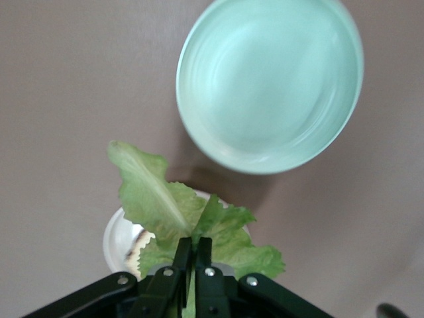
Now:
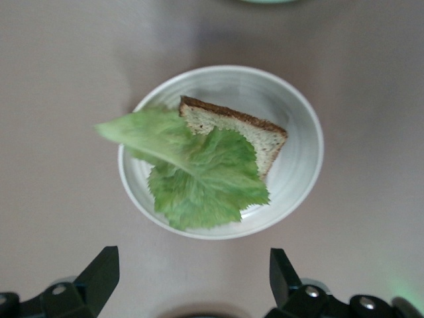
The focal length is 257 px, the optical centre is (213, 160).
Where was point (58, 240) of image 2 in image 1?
[27, 262]
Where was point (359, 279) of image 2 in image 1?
out of view
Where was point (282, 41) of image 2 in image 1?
[242, 182]
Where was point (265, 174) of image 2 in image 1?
hidden
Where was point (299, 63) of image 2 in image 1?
[249, 197]
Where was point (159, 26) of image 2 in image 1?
[170, 152]
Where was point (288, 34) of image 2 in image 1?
[247, 180]
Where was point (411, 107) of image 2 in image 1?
[314, 242]
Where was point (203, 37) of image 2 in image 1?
[195, 166]
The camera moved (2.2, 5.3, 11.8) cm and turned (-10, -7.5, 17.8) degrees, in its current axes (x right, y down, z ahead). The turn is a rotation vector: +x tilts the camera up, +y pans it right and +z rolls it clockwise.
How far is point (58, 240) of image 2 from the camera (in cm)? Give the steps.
Same point in image 1: (27, 262)
Lens distortion: small
Corrected for the turn = (27, 262) rotated by (10, 7.5, -17.8) degrees = (111, 248)
Disparity in x = 111 - 58 = 53 px
Pixels from centre = 111 - 213 = -102 px
Depth = (focal length · move right - pixels from centre · move ahead) / disparity = (257 · 2.2 - (-102) · 11.8) / 53 = (565.4 - (-1203.6)) / 53 = 1769 / 53 = 33.4 cm
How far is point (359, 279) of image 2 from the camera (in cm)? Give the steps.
Same point in image 1: out of view, so can't triangulate
Depth by eye ≈ 42.3 cm
